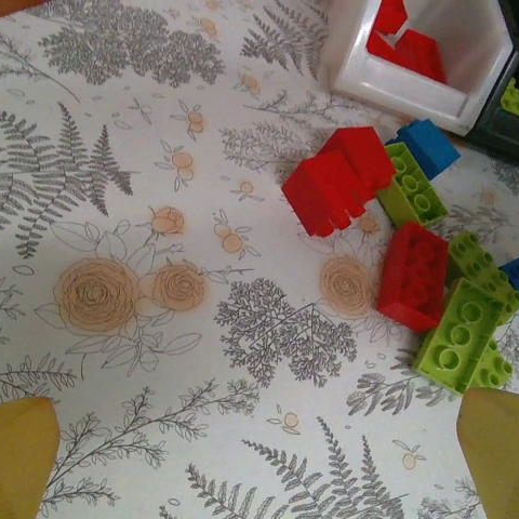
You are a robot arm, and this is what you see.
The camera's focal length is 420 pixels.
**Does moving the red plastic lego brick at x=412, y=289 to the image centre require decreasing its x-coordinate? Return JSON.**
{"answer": "yes"}

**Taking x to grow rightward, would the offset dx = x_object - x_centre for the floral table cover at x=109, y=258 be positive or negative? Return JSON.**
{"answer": "negative"}

